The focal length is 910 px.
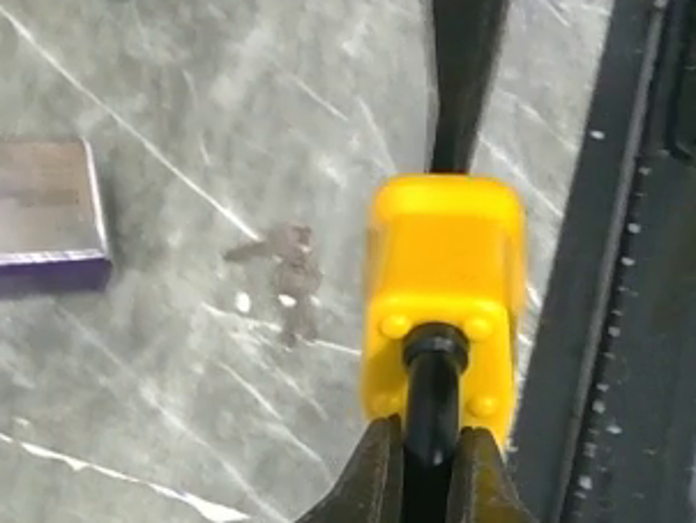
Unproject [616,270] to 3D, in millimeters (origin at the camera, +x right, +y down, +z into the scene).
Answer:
(140, 5, 459)

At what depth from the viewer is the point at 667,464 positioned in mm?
423

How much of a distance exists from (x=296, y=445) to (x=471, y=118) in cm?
23.9

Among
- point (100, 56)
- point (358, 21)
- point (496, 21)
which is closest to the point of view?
point (496, 21)

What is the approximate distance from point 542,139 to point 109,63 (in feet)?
0.698

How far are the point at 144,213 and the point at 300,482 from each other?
13.0 centimetres

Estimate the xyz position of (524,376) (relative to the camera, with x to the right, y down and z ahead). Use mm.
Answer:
(85, 55, 424)

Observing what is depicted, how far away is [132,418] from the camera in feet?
1.194

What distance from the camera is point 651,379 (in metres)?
0.439

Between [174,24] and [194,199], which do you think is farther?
[174,24]

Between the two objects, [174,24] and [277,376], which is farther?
[174,24]

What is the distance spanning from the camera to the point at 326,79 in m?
0.444

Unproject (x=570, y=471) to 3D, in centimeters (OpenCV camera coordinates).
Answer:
(10.5, 9.9, 41.3)

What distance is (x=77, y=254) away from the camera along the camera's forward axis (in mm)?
339

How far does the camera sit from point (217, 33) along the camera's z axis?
1.431ft

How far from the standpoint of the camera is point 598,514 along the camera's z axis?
405 millimetres

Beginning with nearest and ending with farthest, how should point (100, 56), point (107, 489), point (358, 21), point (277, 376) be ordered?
1. point (107, 489)
2. point (277, 376)
3. point (100, 56)
4. point (358, 21)

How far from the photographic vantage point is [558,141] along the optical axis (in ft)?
1.564

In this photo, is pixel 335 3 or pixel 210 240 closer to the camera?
pixel 210 240

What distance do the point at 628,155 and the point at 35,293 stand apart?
0.310m

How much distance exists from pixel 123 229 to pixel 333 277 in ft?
0.294

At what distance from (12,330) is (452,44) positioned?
258mm

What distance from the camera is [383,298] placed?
140 millimetres
